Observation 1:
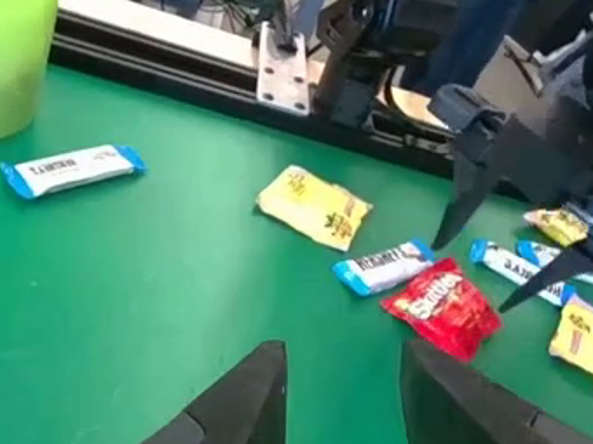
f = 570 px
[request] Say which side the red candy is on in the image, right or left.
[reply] Right.
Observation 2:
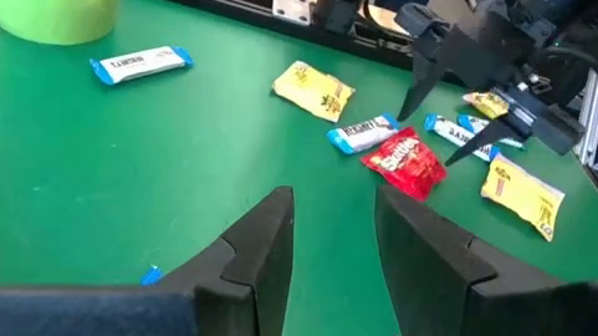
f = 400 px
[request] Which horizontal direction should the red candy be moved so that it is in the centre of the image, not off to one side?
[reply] Left.
